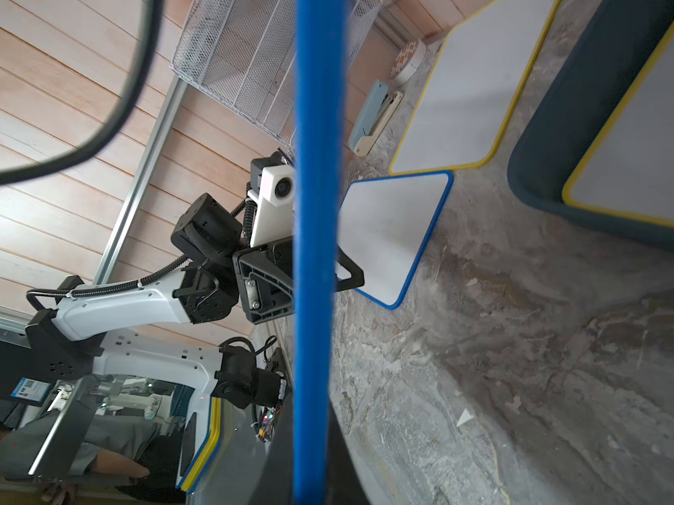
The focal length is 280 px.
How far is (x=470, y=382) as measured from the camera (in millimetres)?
304

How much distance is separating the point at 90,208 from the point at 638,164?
89.4cm

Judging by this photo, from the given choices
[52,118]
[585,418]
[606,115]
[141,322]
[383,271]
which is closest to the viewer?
[585,418]

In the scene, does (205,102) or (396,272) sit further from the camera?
(205,102)

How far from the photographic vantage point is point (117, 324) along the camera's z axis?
0.364 metres

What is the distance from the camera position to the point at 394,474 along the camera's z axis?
0.333 m

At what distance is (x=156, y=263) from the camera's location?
2.342ft

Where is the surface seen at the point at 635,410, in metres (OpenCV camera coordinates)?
(0.199, 0.099, 0.214)

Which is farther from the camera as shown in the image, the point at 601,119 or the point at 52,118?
the point at 52,118

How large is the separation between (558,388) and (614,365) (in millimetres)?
40

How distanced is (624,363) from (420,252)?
0.753 feet

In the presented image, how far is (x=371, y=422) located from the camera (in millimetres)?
385

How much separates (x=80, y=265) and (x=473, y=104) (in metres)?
0.906

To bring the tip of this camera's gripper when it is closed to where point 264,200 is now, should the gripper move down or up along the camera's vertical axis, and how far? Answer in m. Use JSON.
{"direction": "up", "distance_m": 0.095}

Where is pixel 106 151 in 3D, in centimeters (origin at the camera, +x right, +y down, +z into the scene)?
(-52.1, -21.3, 58.5)

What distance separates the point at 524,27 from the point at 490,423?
478 mm

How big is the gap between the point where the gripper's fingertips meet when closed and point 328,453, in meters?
0.030

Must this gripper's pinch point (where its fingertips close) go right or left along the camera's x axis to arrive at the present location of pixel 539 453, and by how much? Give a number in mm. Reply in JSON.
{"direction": "right", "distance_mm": 168}

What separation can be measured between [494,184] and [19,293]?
103.5cm

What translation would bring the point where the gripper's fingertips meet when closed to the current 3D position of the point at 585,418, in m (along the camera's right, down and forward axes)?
(0.192, 0.065, 0.135)

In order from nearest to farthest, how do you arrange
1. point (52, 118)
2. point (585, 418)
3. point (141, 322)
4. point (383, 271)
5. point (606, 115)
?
point (585, 418) → point (606, 115) → point (141, 322) → point (383, 271) → point (52, 118)

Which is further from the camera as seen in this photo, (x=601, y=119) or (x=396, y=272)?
(x=396, y=272)

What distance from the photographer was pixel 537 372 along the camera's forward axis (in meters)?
0.263

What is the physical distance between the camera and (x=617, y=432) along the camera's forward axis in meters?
0.216

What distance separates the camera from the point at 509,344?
0.947ft

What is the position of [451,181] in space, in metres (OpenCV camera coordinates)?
(0.163, -0.097, 0.427)

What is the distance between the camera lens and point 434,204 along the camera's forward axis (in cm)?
43.9
